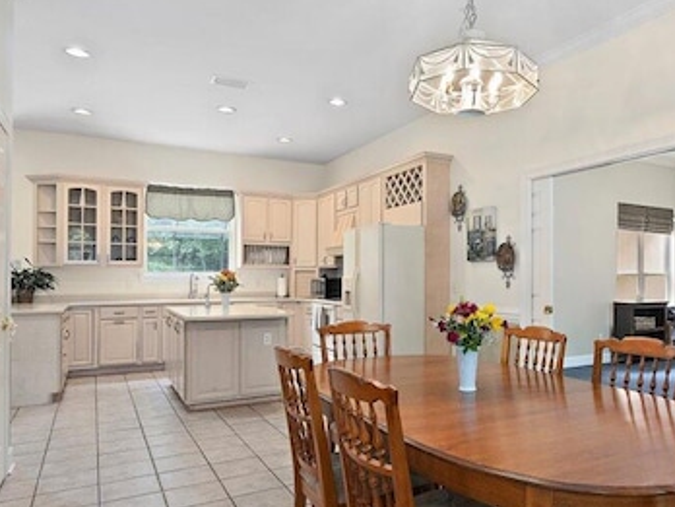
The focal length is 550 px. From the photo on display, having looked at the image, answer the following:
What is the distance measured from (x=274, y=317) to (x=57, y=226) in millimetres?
3392

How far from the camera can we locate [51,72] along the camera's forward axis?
5389 mm

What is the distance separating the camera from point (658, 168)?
24.9ft

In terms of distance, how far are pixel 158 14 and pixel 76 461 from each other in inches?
120

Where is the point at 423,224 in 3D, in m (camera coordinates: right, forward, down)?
(0.90, 5.49, -0.28)

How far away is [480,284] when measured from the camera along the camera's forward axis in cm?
503

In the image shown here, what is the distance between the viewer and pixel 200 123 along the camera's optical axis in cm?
670

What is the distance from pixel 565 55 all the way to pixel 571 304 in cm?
373

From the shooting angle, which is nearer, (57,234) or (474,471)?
(474,471)

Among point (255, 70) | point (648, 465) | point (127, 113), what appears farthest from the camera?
point (127, 113)

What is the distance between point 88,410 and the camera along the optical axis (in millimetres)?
5236

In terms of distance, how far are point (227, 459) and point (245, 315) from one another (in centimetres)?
166

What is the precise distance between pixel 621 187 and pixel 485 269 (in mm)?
3671

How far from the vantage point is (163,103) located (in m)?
6.08

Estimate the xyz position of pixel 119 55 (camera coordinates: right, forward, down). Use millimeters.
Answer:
(-1686, 4908, -1548)

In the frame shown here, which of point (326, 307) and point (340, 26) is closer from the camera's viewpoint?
point (340, 26)

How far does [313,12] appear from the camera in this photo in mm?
3949

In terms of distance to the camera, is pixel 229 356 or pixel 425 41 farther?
pixel 229 356

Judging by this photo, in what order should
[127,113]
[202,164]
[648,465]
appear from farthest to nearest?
[202,164] > [127,113] > [648,465]

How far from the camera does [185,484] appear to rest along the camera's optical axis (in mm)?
3290

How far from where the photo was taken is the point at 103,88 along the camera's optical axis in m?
5.71

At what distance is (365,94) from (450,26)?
1601mm

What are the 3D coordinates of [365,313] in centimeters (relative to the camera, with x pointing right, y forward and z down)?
(32, 562, 64)
